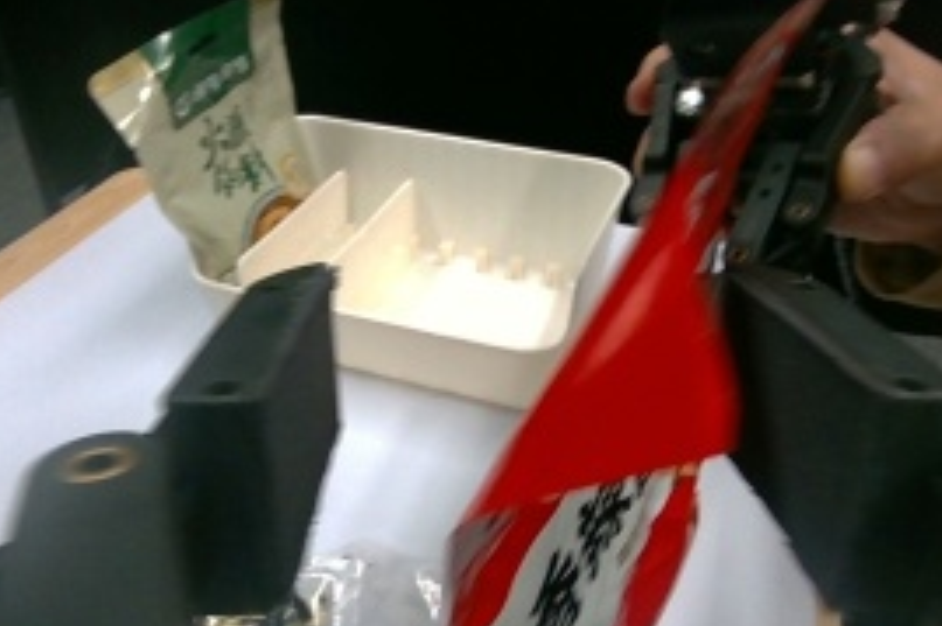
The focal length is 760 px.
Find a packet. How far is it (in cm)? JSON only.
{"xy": [194, 96], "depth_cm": 40.1}
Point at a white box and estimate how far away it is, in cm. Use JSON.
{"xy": [456, 225], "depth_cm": 50.8}
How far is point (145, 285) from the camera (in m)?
0.511
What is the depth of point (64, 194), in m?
1.437
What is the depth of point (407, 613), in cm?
32.0
